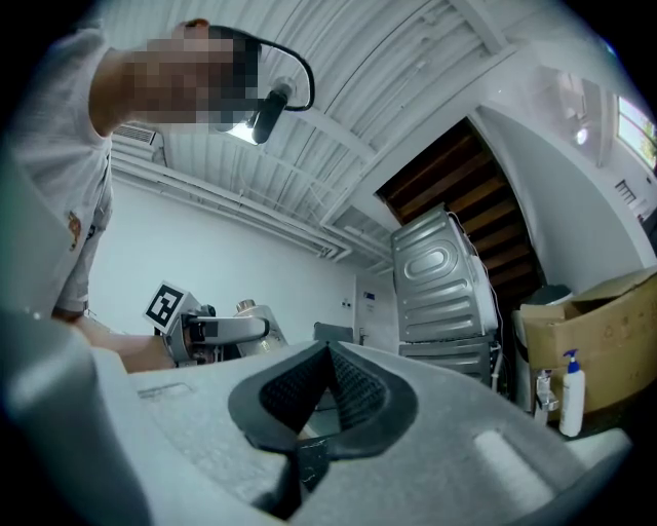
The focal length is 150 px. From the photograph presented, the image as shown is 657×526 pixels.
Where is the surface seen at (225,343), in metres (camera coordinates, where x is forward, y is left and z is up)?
(0.152, 0.125, -0.097)

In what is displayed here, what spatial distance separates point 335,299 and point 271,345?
233.1 centimetres

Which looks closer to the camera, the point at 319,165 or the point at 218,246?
the point at 319,165

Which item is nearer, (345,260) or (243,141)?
(243,141)

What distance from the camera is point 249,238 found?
6.906ft

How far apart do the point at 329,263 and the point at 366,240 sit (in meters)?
0.784

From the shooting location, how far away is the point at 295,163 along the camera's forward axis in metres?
1.594

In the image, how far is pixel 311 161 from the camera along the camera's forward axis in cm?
157.3

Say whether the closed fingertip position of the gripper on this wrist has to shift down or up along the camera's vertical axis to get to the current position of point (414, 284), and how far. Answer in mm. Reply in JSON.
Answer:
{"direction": "down", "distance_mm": 81}

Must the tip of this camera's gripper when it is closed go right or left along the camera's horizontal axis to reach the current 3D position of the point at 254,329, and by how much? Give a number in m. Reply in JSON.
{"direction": "left", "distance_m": 0.083}

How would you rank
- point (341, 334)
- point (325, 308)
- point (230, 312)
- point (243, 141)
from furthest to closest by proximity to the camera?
point (325, 308) → point (341, 334) → point (230, 312) → point (243, 141)

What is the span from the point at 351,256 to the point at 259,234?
1.749 meters

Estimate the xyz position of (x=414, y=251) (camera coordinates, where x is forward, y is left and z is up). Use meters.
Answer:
(0.984, -0.578, 0.080)

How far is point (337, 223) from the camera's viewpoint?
228.8 centimetres

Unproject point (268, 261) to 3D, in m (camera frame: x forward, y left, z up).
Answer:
(2.129, 0.879, 0.020)

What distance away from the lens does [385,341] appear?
2.635 meters

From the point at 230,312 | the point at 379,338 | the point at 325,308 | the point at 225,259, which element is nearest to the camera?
the point at 230,312

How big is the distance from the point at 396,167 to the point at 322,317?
210.6 centimetres

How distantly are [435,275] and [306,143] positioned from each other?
1689 millimetres

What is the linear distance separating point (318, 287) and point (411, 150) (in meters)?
2.090

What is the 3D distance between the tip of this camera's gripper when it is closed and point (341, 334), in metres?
2.199

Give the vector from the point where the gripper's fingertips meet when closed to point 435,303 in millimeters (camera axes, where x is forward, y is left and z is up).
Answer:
(640, -593, -172)

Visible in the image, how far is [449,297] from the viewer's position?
2.279ft

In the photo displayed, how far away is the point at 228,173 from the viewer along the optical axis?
1.659 metres

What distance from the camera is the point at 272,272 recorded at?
6.862 feet

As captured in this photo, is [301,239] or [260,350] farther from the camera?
[301,239]

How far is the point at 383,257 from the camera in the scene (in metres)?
2.607
